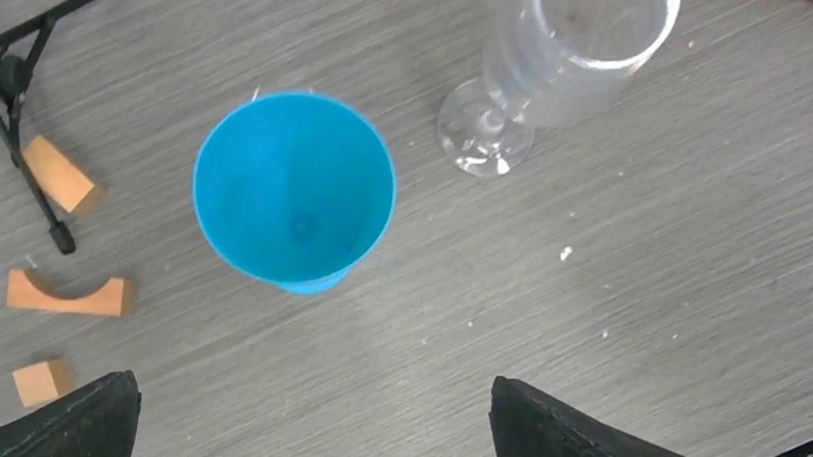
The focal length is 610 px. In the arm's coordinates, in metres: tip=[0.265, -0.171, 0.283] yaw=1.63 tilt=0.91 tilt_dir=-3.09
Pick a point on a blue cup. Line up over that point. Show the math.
Blue cup: at (295, 183)
Where the gripper would land: (313, 353)
Offset right in the picture ≈ -0.009 m
Offset up in the picture ≈ 0.099 m
Picture right, in the arm's axes = (cos(yaw), sin(yaw)) = (cos(1.63), sin(1.63)) = (-0.059, 0.998)
Picture up, in the arm's axes = (-sin(yaw), cos(yaw)) = (-0.998, -0.059)
Move = offset right * picture right + offset up * picture up = -0.009 * (-0.059, 0.998) + 0.099 * (-0.998, -0.059) = (-0.098, -0.015) m
Target = tip + move = (0.265, -0.171) + (-0.098, -0.015) = (0.167, -0.186) m
Distance to move = sqrt((-0.098)^2 + (-0.015)^2) = 0.099 m
Already lined up (within 0.02 m)? 0.099 >= 0.02, so no
